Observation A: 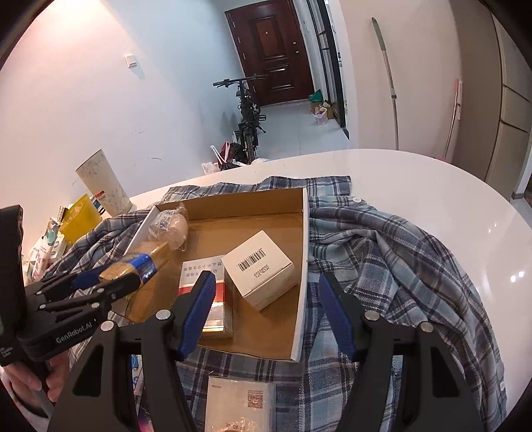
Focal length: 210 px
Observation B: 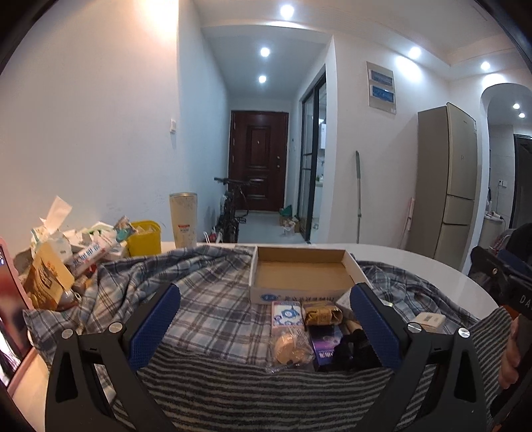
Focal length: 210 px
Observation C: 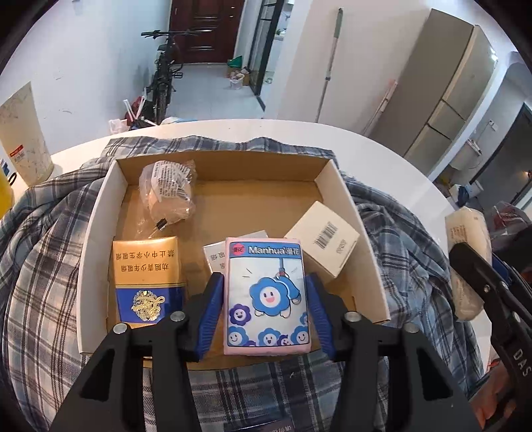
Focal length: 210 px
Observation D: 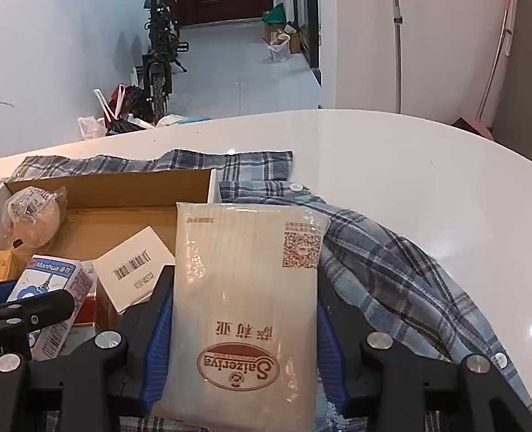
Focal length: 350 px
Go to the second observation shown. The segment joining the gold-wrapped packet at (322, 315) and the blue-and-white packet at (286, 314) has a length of 6.4 cm.
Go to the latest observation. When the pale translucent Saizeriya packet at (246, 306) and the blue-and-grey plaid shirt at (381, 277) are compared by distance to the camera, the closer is the pale translucent Saizeriya packet.
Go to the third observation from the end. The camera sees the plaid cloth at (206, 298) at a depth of 36.2 cm.
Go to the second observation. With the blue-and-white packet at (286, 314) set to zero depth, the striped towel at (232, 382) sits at -13.8 cm.
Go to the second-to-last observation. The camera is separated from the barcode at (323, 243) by 15.3 cm.
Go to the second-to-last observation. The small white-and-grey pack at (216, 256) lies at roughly 15.2 cm from the camera.
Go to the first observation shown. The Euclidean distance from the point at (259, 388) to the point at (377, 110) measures 146.9 cm.
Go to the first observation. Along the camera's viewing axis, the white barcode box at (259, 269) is 17.0 cm out.
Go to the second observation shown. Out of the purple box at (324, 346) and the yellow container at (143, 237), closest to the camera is the purple box.
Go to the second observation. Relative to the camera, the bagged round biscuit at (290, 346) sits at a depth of 21.1 cm.
